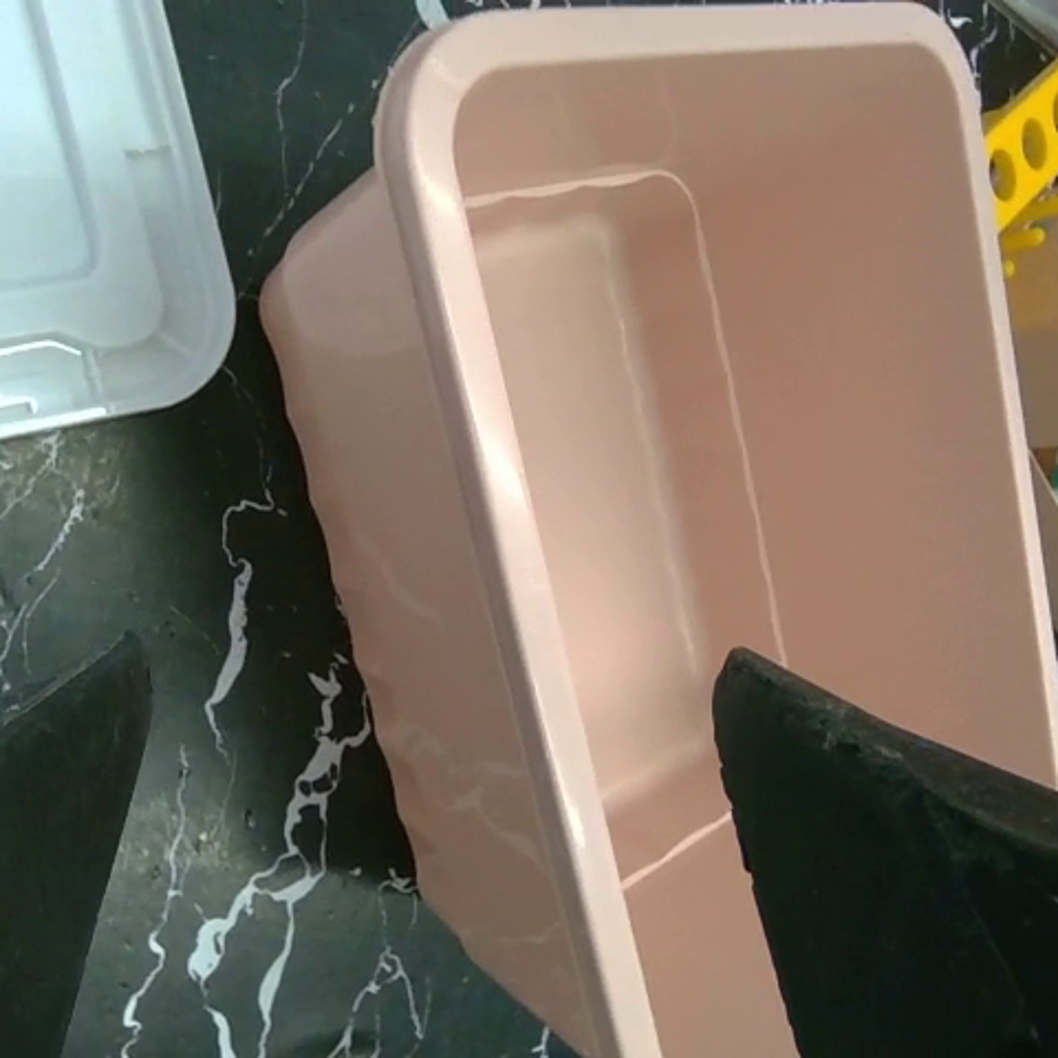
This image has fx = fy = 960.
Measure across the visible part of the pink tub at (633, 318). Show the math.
True size ≈ 22.7 cm
Edge pixels: (336, 575), (1028, 480)
Size in pixels = sqrt((1028 - 336)^2 + (575 - 480)^2) = 698 px
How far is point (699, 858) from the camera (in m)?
0.36
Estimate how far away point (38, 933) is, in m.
0.11
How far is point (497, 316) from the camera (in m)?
0.37
